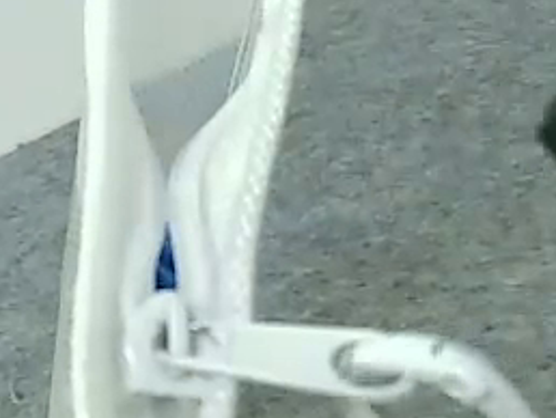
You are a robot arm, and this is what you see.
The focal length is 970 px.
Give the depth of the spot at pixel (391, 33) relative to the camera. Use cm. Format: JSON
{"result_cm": 49.9}

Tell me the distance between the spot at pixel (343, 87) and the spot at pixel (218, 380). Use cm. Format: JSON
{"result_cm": 38.0}

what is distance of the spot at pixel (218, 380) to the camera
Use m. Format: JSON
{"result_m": 0.101}

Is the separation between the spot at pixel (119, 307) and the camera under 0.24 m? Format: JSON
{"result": true}

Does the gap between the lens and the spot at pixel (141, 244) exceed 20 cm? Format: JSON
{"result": false}

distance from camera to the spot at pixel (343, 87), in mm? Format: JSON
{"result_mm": 472}

